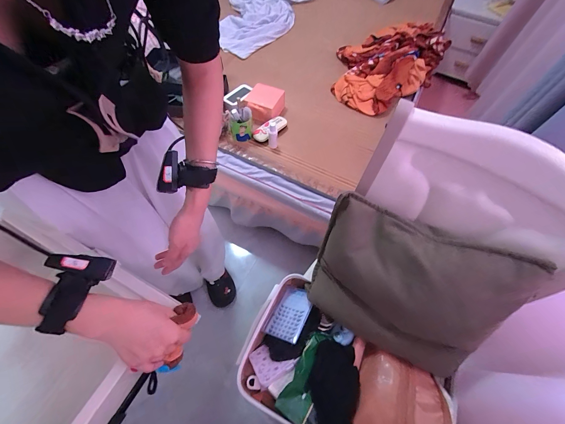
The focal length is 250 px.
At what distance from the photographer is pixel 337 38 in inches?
63.45

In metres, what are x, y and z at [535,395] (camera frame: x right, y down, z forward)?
(0.437, 0.317, 0.438)

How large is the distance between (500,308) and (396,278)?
0.570ft

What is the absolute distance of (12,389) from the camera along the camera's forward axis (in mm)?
461

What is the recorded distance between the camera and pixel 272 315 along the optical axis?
2.237 feet

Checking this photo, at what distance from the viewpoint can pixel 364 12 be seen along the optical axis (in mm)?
1650

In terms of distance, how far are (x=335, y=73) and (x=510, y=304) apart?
1524 millimetres

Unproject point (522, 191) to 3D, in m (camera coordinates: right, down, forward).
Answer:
(0.376, -0.032, 0.397)

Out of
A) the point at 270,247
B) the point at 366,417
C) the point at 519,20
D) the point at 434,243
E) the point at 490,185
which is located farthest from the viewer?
the point at 519,20

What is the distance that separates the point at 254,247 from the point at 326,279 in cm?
65.0

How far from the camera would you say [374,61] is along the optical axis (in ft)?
3.955

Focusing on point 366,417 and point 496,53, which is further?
point 496,53

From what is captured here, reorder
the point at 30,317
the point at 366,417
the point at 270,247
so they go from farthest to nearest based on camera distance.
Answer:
the point at 270,247 > the point at 366,417 > the point at 30,317

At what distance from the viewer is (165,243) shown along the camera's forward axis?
2.341ft

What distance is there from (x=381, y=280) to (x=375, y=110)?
2.717 feet

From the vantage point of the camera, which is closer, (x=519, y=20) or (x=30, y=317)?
(x=30, y=317)

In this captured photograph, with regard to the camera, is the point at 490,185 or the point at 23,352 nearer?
the point at 490,185

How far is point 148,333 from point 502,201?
586mm

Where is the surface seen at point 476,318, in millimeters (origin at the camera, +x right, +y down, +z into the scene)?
(349, 191, 457)

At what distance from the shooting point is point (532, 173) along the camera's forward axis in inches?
14.58

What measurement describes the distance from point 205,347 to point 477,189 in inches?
43.45

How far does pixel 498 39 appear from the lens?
1565mm

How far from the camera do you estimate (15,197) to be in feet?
1.289
